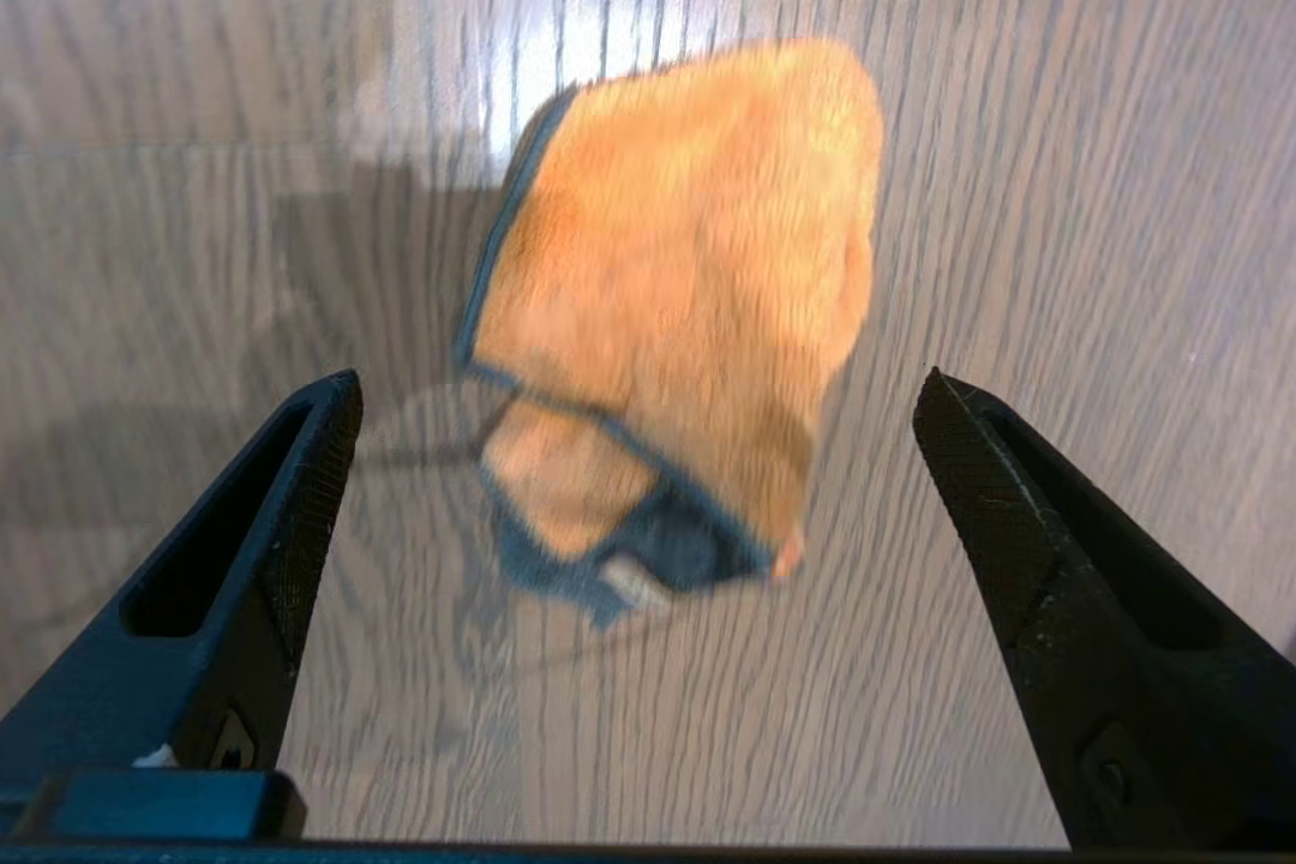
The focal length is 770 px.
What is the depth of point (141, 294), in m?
0.211
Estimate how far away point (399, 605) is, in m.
0.272
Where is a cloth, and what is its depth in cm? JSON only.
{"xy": [676, 275], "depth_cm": 20.2}
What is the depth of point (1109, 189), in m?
0.227
